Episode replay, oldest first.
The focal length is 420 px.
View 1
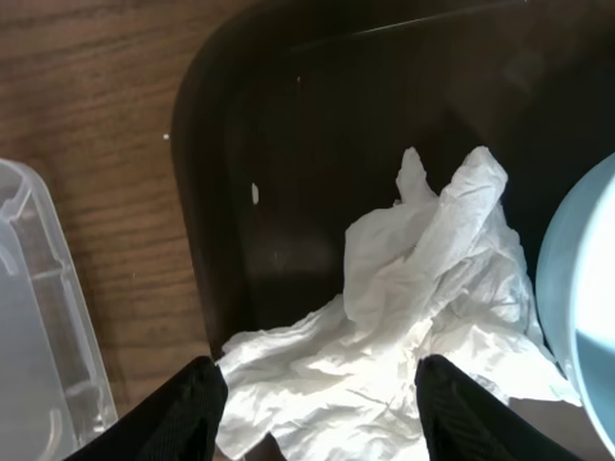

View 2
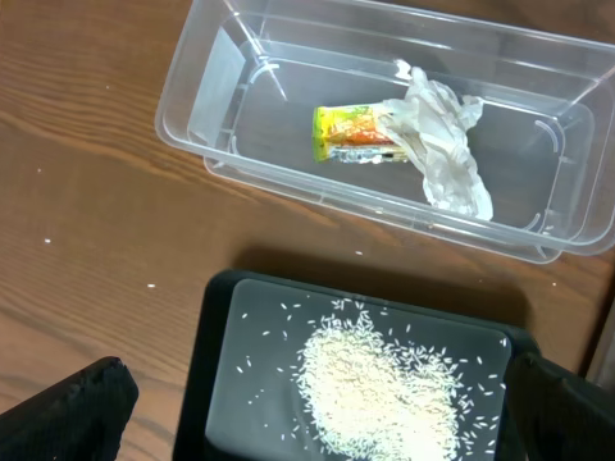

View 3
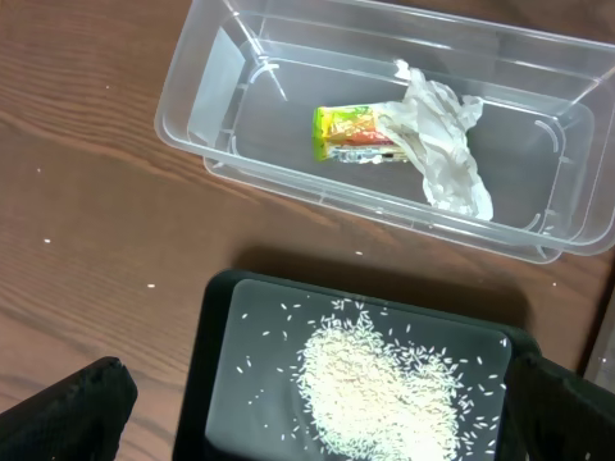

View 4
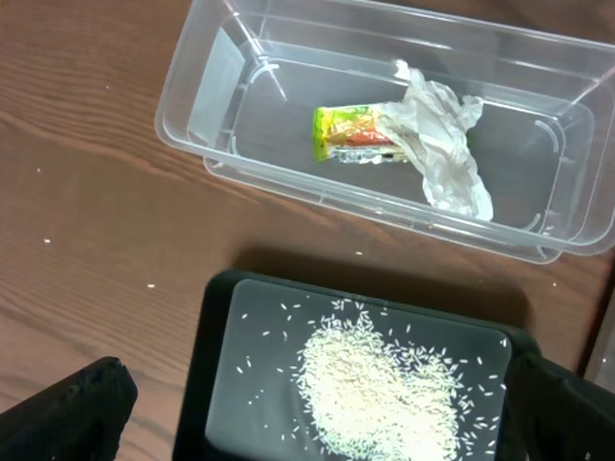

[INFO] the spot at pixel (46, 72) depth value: 46.2 centimeters
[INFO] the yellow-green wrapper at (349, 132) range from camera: 35.4 centimeters
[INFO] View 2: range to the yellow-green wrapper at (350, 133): 35.6 centimeters
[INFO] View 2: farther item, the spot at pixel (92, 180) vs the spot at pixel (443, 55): The spot at pixel (92, 180)
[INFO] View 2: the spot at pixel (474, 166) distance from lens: 32.7 centimeters
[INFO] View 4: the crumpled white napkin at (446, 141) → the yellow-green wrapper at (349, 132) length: 8.2 centimeters
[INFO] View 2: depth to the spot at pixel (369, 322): 36.3 centimeters
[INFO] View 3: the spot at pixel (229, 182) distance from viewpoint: 40.6 centimeters
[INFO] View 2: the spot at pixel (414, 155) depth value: 32.7 centimeters
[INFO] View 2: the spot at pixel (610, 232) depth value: 24.8 centimeters
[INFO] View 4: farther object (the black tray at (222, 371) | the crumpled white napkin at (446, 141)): The black tray
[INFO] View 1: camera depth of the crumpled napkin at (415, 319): 12.4 centimeters
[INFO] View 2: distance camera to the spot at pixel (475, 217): 33.9 centimeters
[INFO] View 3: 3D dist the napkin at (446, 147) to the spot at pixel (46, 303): 42.1 centimeters
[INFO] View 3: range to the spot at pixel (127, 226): 42.5 centimeters
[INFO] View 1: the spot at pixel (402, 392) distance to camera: 12.8 centimeters
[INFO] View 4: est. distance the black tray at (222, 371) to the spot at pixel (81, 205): 22.9 centimeters
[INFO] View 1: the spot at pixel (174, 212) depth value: 16.1 centimeters
